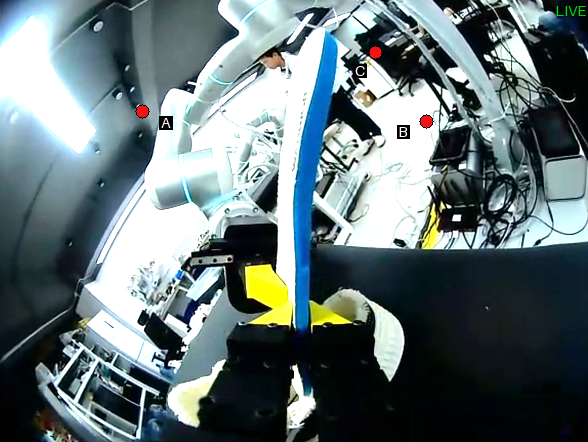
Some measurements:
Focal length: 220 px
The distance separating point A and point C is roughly 3.9m.
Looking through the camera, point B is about 1.7m away.
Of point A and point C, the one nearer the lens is point C.
